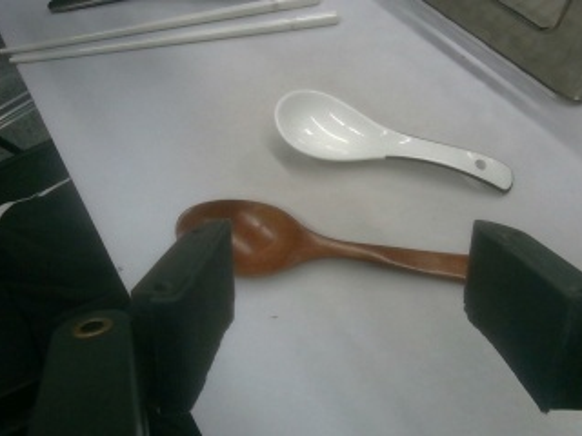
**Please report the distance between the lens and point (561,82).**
about 21.9 cm

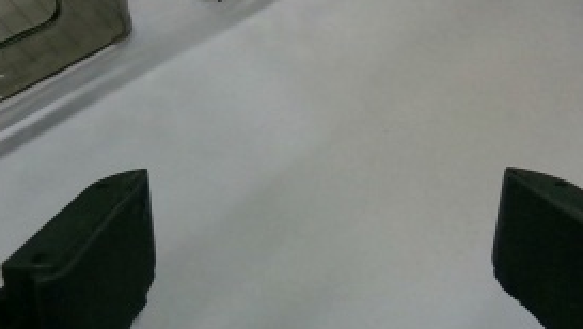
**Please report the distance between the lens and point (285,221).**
about 20.3 cm

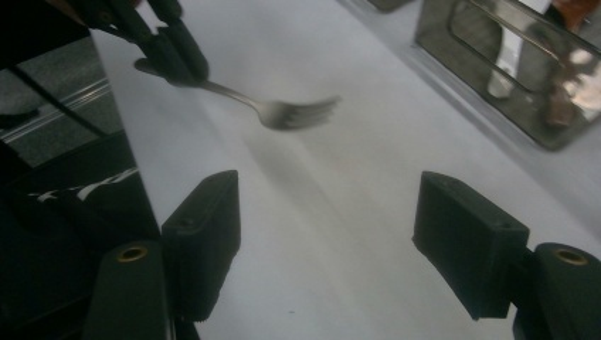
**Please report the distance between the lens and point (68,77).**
about 124.9 cm

